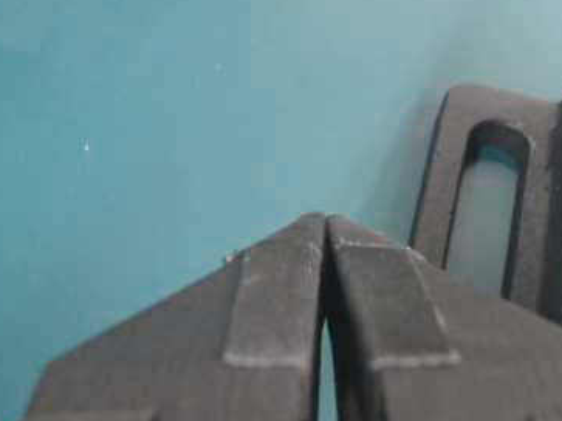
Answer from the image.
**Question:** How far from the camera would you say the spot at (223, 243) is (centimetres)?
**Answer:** 24.7

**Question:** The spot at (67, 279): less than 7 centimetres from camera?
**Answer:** no

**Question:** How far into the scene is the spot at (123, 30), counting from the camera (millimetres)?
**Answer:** 291

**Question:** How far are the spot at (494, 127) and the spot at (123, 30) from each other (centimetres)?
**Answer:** 11.2

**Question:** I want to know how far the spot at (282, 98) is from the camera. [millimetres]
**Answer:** 279

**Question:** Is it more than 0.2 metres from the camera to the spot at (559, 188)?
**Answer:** yes

